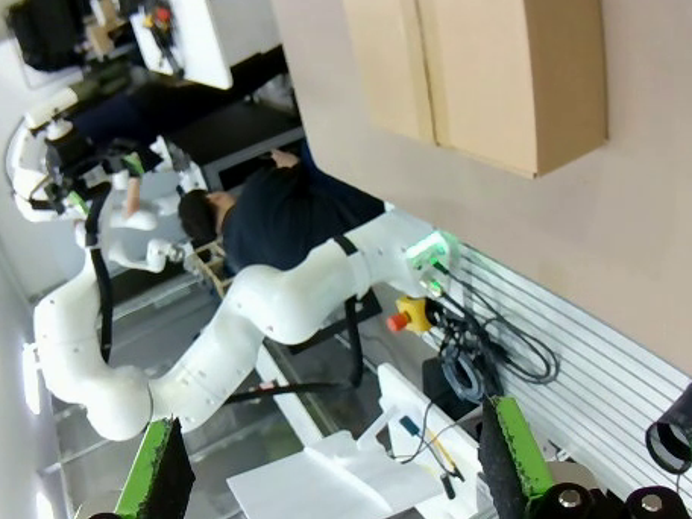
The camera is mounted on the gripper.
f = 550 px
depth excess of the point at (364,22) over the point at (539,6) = 168mm.
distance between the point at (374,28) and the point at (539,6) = 201mm.
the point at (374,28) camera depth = 522mm.
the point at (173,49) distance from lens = 1841mm.
